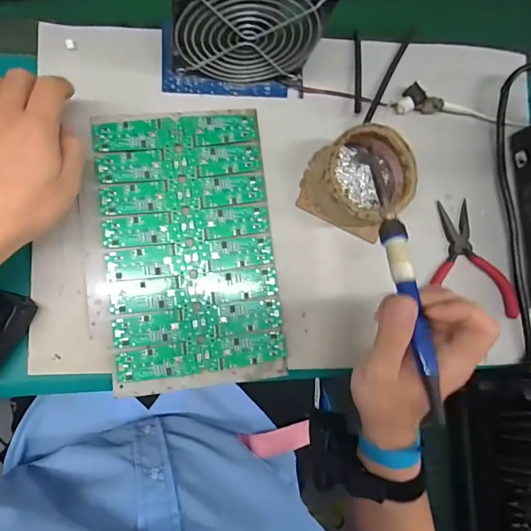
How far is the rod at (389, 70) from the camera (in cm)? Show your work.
Endpoints: (413, 27), (364, 122)
Actual size ≈ 10.7 cm
Size in pixels = sqrt((413 - 364)^2 + (122 - 27)^2) = 107 px
Focal length ≈ 390 px
Distance = focal length * actual size / size in pixels = 390 * 10.7 / 107 = 39.0 cm
